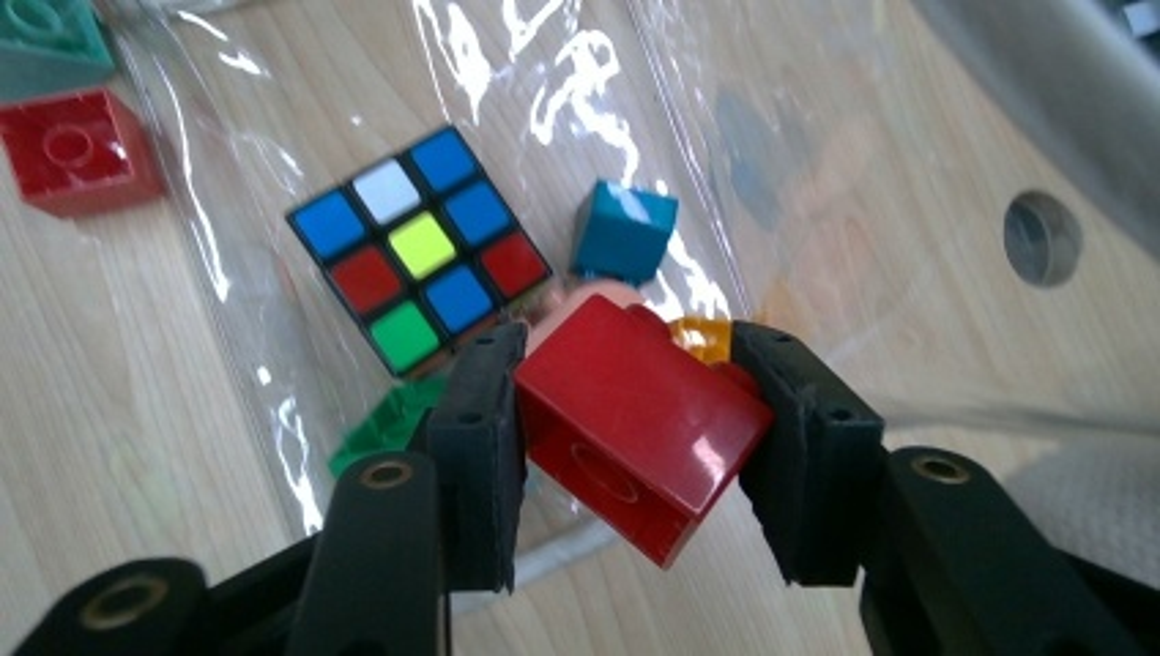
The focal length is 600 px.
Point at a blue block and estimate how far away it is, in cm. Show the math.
Position in the image: (622, 233)
Opposite edges: (614, 276), (632, 190)
Apparent size = √((632 - 614)² + (276 - 190)²) = 88 px
True size ≈ 3.2 cm
Distance from the camera = focal length × true size / apparent size = 600 × 3.2 / 88 = 21.8 cm
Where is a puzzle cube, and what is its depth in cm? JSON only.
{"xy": [417, 247], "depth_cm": 16.9}
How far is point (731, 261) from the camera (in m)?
0.26
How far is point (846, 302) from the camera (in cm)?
26.8
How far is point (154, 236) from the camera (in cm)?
20.6
